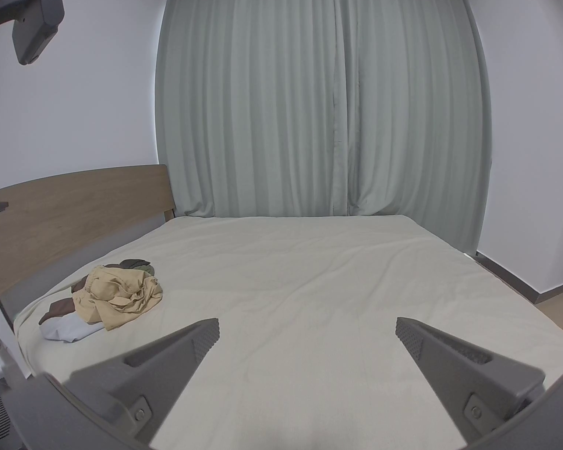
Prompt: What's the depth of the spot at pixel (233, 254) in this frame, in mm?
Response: 872mm

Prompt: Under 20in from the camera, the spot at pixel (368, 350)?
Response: Yes

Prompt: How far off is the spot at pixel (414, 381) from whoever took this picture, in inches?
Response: 9.4in

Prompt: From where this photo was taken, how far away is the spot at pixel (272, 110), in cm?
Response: 127.7cm

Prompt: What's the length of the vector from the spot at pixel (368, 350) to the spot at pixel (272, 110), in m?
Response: 1.473m

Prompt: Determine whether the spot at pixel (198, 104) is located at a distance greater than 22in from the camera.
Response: Yes

